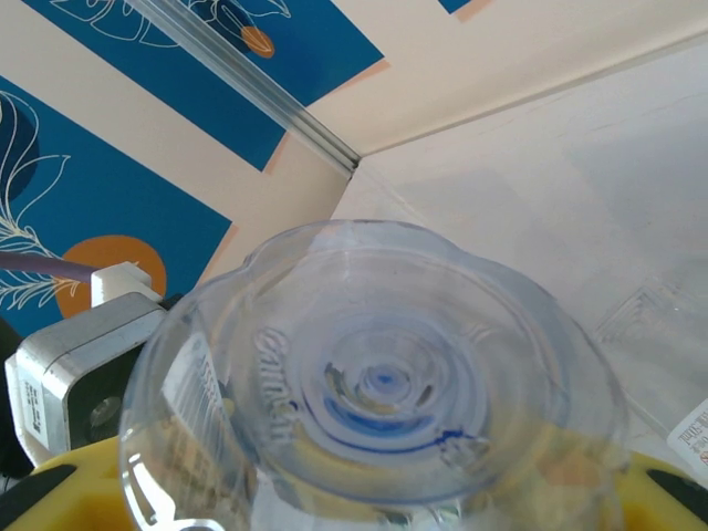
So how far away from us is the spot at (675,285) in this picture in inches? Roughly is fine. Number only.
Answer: 11
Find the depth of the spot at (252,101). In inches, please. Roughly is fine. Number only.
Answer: 31
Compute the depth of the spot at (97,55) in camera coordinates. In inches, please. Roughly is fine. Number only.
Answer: 26
